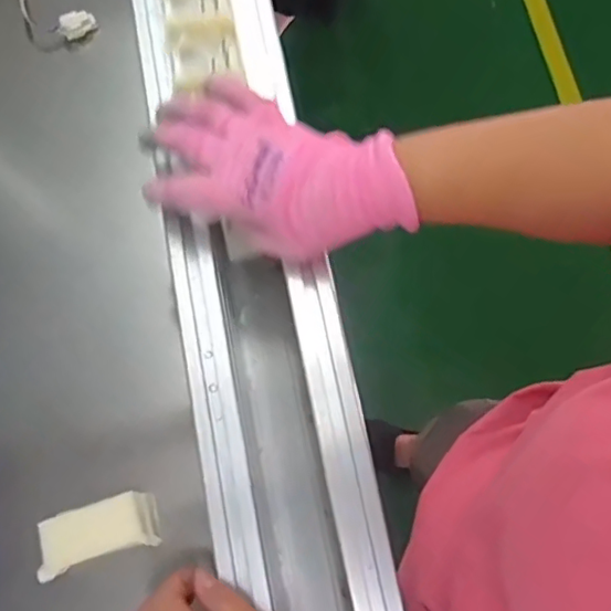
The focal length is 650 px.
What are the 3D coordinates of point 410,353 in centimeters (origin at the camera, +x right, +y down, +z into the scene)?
(18.8, 8.5, 116.7)

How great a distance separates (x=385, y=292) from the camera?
1143 mm

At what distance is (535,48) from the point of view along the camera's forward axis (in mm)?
1670

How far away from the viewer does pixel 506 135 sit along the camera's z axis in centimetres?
39.1

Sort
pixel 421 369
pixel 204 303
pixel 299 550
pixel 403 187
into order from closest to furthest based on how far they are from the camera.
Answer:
1. pixel 403 187
2. pixel 204 303
3. pixel 299 550
4. pixel 421 369

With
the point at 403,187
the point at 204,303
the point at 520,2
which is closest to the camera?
the point at 403,187

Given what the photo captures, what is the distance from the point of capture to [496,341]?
3.721ft

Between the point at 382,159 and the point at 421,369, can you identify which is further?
the point at 421,369

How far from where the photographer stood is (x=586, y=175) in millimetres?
385

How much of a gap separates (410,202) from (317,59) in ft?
4.49

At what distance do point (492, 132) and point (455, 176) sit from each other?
0.03 metres

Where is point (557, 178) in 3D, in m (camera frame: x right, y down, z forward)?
(0.150, -0.075, 0.388)

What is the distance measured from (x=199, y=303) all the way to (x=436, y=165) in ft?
0.57

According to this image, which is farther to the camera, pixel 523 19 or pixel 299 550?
pixel 523 19

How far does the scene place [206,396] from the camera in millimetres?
413

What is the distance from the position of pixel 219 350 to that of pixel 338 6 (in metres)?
1.40

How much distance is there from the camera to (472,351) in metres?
1.15

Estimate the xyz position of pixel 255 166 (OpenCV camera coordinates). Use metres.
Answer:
(-0.029, -0.083, 0.387)

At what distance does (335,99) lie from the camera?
65.26 inches

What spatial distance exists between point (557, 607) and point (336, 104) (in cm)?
153.7

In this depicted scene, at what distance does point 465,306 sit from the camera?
1129 millimetres

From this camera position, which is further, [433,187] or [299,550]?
[299,550]

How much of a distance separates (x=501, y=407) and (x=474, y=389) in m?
0.69
